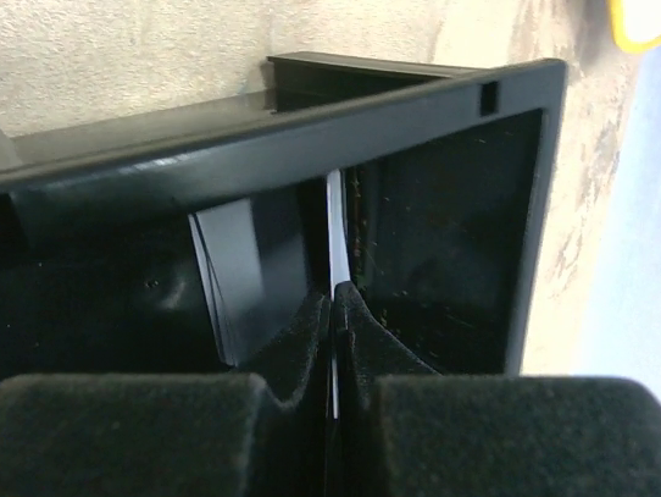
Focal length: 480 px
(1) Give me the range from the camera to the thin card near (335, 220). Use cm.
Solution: Close to 18.2 centimetres.
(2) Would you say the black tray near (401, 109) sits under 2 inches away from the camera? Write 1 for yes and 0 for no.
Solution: 0
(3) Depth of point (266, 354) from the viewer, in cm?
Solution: It's about 8.9 centimetres away.
